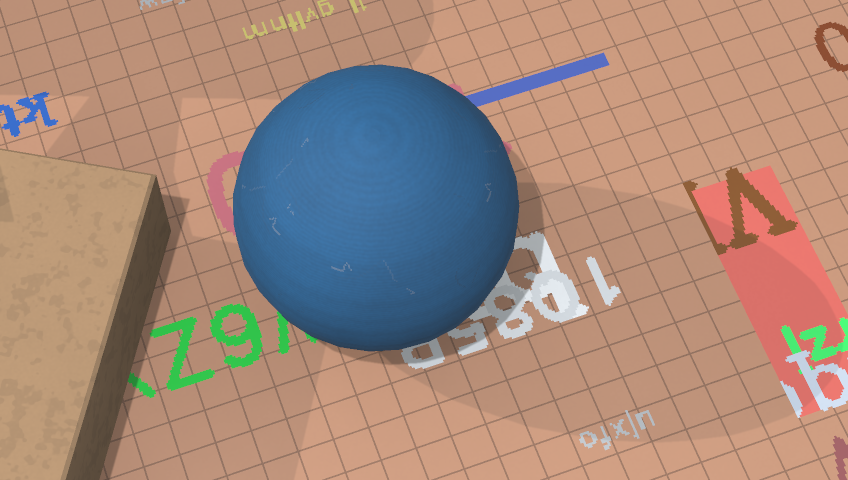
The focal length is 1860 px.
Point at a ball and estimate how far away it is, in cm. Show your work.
Position in the image: (375, 208)
Opposite edges: (233, 208), (518, 208)
Size in pixels = 518 - 233 = 285 px
True size ≈ 5.9 cm
Distance = focal length * true size / size in pixels = 1860 * 5.9 / 285 = 38.5 cm
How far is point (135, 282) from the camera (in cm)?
40.0
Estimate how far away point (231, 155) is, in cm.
43.5
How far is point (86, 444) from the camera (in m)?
0.38
